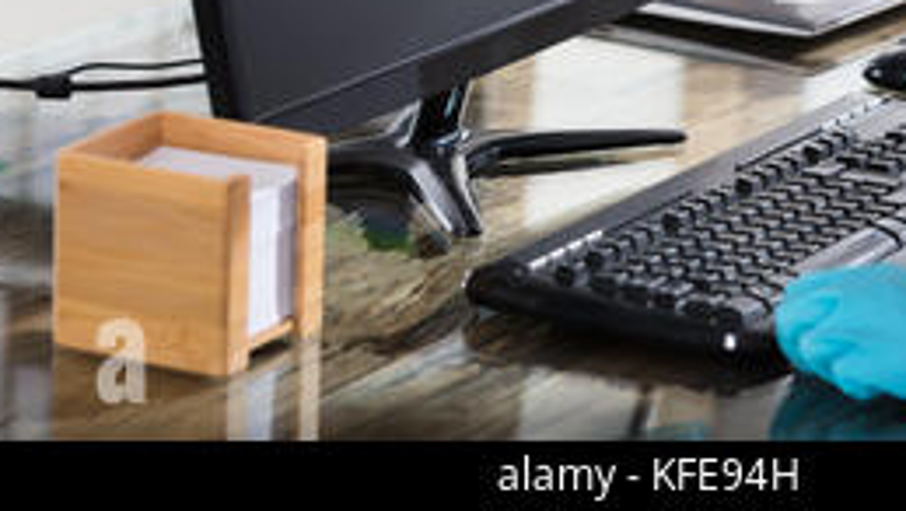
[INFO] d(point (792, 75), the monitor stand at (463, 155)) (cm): 29
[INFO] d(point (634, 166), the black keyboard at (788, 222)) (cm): 16
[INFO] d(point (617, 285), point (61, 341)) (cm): 28
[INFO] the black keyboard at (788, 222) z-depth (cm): 209
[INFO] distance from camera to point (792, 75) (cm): 242
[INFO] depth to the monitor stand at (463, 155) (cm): 220
